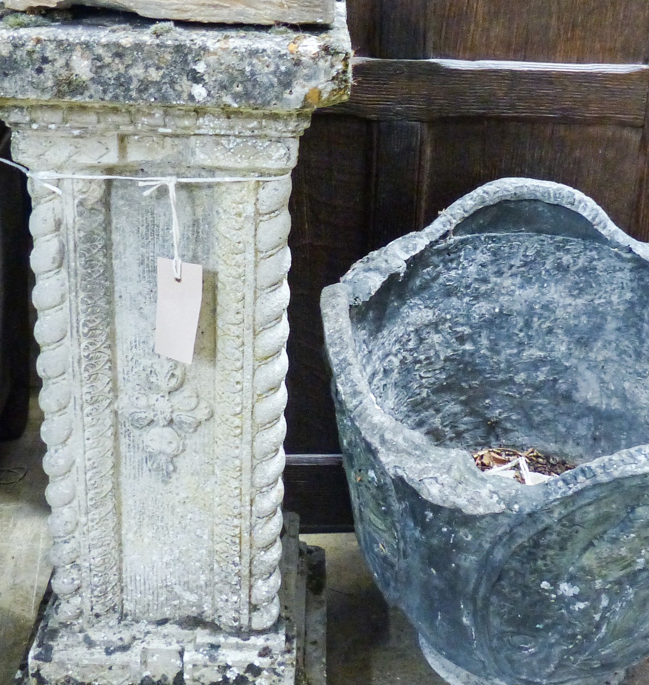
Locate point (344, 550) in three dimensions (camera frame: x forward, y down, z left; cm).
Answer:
(204, 36, -4)

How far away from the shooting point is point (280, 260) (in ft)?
4.53

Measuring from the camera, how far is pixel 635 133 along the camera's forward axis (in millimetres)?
1892

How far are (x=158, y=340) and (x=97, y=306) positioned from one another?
0.28 feet

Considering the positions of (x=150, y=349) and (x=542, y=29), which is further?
(x=542, y=29)

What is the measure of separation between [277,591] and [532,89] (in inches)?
35.2

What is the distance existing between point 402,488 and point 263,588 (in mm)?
284

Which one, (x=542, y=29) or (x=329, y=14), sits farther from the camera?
(x=542, y=29)

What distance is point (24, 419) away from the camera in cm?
230

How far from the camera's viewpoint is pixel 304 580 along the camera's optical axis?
1.79 m

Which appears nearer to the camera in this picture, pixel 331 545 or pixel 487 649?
pixel 487 649

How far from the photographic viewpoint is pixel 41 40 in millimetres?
1212

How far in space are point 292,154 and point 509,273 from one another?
67 cm

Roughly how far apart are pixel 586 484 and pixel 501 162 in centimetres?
80

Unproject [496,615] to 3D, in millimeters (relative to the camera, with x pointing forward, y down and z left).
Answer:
(1396, 329, -208)

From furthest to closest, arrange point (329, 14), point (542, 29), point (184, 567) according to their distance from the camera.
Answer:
point (542, 29), point (184, 567), point (329, 14)

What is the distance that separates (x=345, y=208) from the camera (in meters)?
1.93

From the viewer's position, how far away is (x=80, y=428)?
145 centimetres

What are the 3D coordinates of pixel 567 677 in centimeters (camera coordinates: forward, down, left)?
(149, 43, -31)

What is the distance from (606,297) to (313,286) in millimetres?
496

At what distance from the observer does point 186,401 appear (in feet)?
4.74

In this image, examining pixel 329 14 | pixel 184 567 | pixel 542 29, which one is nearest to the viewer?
pixel 329 14

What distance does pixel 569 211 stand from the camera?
1.82 metres
